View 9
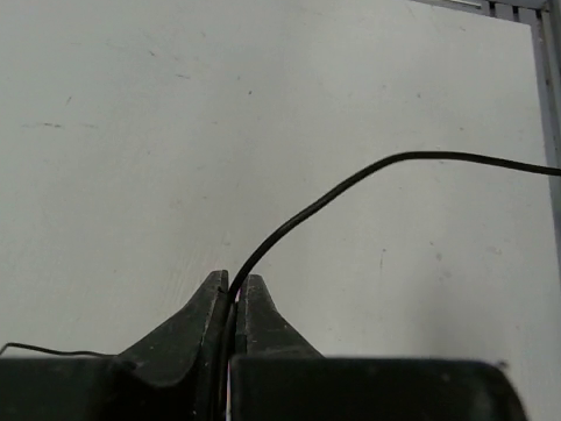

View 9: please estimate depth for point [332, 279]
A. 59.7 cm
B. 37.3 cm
B
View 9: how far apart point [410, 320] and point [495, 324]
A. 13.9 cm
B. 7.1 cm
B
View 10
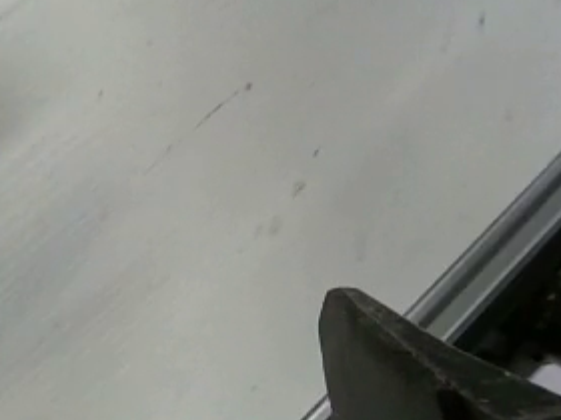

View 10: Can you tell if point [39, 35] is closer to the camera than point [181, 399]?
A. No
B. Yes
B
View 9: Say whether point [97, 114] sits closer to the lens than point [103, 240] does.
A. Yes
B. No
B
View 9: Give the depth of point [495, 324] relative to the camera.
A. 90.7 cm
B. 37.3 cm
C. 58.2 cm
B
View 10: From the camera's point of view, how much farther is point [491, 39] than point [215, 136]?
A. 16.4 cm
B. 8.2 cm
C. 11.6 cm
B
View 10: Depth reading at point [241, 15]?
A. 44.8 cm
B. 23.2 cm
B
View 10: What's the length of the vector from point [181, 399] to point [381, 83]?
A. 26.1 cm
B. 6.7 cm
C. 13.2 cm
C
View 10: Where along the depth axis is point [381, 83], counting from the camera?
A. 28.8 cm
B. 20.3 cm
A
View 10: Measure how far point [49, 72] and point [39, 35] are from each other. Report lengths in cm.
1.0 cm
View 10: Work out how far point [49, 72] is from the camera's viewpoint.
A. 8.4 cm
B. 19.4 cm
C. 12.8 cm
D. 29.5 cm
B
